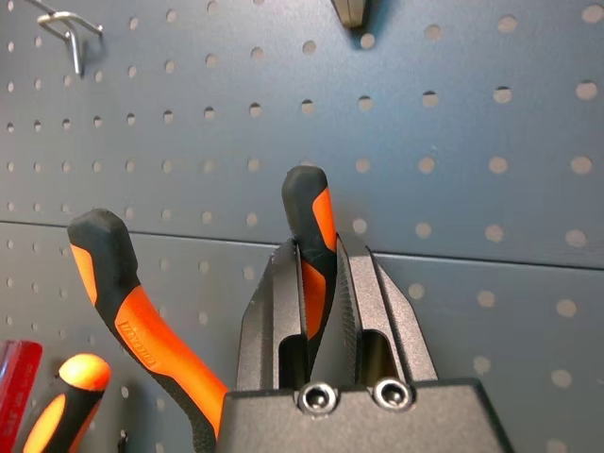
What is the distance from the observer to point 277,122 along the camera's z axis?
19.6cm

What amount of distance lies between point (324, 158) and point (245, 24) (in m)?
0.088

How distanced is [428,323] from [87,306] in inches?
8.24

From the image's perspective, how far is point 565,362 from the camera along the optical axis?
14.9 centimetres

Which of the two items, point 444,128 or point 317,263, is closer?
point 317,263

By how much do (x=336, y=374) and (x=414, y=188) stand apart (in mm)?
95

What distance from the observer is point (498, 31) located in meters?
0.157

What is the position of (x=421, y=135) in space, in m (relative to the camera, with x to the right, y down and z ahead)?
(0.058, -0.042, 0.171)

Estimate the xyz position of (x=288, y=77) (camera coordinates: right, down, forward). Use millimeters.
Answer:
(-4, -77, 194)

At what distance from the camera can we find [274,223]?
0.640 ft

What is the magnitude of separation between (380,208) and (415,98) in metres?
0.053

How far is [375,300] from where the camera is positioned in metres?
0.095

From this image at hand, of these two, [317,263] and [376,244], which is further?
[376,244]

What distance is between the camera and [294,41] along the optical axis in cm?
19.1

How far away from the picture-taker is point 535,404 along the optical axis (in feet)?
0.500

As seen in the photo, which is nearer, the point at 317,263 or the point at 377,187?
the point at 317,263

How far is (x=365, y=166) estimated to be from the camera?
180 mm

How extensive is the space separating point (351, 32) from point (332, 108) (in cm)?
3.6

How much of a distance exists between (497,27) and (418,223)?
9.0cm

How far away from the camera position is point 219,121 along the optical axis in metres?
0.208

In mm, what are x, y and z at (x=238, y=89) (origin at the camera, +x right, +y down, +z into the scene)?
(-32, -75, 204)
